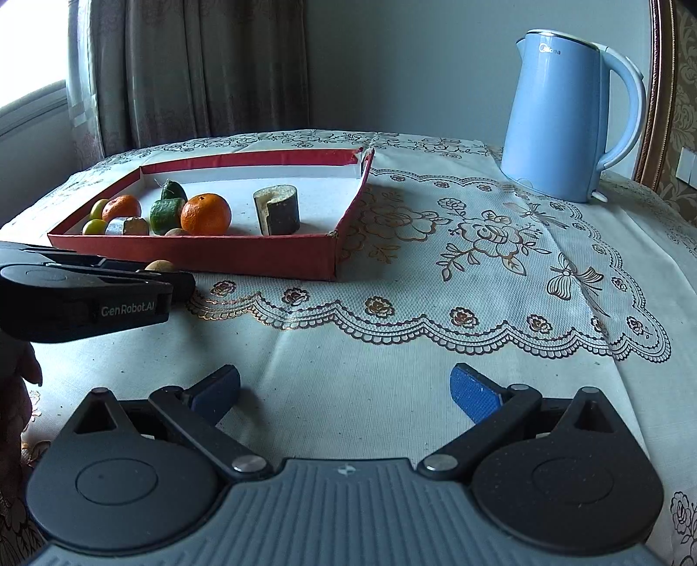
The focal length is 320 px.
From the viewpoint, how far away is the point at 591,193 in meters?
0.343

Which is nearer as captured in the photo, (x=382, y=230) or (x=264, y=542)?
(x=264, y=542)

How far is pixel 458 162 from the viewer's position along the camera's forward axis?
42.7cm

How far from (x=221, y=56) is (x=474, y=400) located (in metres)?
1.124

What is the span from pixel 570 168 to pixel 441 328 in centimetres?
33.1

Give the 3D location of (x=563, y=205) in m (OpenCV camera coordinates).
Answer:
(0.278, -0.109, 0.339)

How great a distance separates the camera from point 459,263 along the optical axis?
0.234m

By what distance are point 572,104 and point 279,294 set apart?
410 millimetres

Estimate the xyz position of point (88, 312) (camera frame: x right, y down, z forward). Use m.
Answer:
(-0.088, 0.008, 0.086)

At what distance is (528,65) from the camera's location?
0.310 metres

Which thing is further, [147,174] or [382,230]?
[147,174]

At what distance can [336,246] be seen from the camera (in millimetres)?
203

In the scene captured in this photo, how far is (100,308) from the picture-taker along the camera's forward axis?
0.092 metres

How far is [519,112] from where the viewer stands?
0.353 metres

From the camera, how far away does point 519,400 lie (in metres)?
0.079

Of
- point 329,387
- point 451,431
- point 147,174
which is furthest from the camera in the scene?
point 147,174

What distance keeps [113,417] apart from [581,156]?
0.489 m

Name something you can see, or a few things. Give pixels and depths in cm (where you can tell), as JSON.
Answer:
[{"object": "tray", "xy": [262, 257], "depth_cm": 20.5}, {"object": "brown fruit", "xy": [159, 265]}, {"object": "kettle", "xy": [567, 116], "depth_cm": 29.6}]
